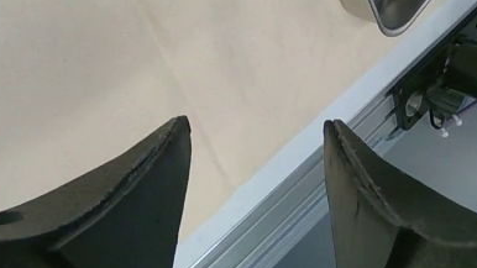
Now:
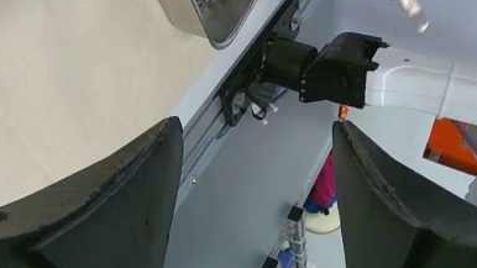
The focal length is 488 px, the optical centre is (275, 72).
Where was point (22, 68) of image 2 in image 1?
[190, 26]
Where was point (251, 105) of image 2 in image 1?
[429, 111]
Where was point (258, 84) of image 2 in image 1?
[440, 89]
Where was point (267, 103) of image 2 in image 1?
[451, 113]
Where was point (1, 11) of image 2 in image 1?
out of view
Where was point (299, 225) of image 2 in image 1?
out of view
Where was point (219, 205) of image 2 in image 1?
hidden
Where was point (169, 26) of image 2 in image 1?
[341, 9]
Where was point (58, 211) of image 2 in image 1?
on the gripper
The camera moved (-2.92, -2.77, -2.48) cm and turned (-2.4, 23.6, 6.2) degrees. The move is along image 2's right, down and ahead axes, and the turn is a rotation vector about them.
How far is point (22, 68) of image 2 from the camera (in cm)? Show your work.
Same point in image 1: (190, 26)
Lens distortion: small
With the camera's turn undone = (190, 26) rotated by (2.4, -23.6, -6.2) degrees = (-56, 18)
Shift in x = -56 - 22 = -78 px
Pixels from centre = -56 - 275 = -331 px
Depth = (focal length × move right - pixels from centre × move ahead) / shift = (488 × (-2.92) - (-331) × (-2.48)) / (-78) = (-1424.96 - 820.88) / (-78) = -2245.84 / (-78) = 28.8 cm
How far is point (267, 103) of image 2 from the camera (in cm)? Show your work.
Same point in image 1: (451, 113)
Lens distortion: small
With the camera's turn undone = (451, 113) rotated by (2.4, -23.6, -6.2) degrees = (245, 83)
Shift in x = 245 - 267 = -22 px
Pixels from centre = 245 - 275 = -30 px
Depth = (focal length × move right - pixels from centre × move ahead) / shift = (488 × (-2.92) - (-30) × (-2.48)) / (-22) = (-1424.96 - 74.4) / (-22) = -1499.36 / (-22) = 68.2 cm
